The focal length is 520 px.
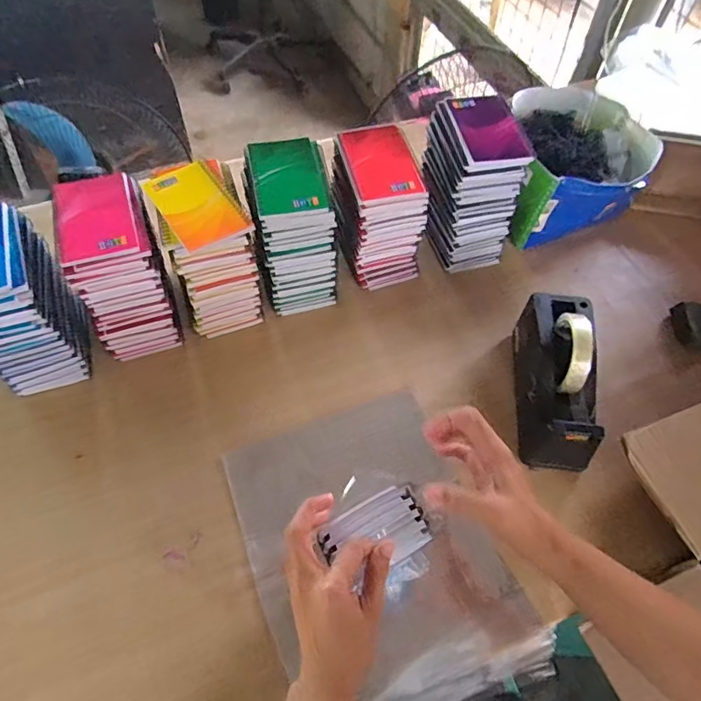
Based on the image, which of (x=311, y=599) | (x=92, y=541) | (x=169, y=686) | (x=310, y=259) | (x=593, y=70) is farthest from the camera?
(x=593, y=70)

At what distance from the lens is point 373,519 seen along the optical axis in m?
0.47

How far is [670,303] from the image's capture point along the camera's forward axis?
78.8 cm

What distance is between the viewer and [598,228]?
2.837 ft

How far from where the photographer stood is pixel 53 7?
1804 mm

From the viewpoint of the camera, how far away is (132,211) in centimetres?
61.1

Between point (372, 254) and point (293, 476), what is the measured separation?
0.31m

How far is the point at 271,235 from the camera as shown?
63.1cm

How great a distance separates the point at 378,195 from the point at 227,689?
55.9cm

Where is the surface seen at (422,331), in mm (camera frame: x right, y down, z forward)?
(105, -28, 757)

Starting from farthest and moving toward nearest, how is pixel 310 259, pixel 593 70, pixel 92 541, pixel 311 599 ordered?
pixel 593 70 > pixel 310 259 > pixel 92 541 > pixel 311 599

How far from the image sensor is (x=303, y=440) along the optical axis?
649 mm

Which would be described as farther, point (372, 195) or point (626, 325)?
point (626, 325)

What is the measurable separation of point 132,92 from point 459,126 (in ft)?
6.24

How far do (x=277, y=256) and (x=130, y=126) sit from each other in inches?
74.95

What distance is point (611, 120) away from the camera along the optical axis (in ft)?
2.83

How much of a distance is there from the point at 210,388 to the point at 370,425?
21.6 cm

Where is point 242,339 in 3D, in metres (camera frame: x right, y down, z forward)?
(-0.151, -0.015, 0.726)

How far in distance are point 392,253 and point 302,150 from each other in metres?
0.18

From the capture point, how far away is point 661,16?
1.10m

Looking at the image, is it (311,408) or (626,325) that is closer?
(311,408)

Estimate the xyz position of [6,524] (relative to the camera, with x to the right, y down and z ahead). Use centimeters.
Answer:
(-38.9, 19.7, 58.7)

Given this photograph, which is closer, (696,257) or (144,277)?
(144,277)
